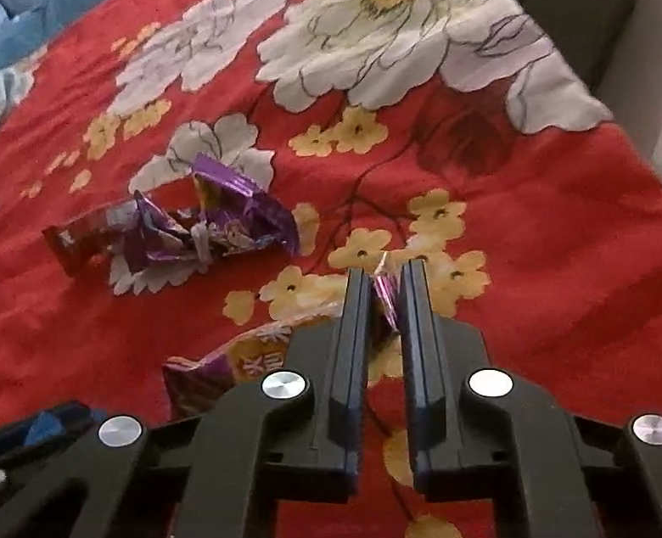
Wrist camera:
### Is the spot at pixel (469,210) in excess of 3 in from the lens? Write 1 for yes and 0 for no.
1

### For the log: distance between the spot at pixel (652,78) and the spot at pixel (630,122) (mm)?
Best guess: 132 mm.

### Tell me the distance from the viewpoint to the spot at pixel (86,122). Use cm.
Roughly 37.9 cm.

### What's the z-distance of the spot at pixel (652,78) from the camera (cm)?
Close to 83.8 cm.

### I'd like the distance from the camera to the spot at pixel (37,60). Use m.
Somewhere near 0.636 m.

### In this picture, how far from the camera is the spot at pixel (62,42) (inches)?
Roughly 24.1 in.

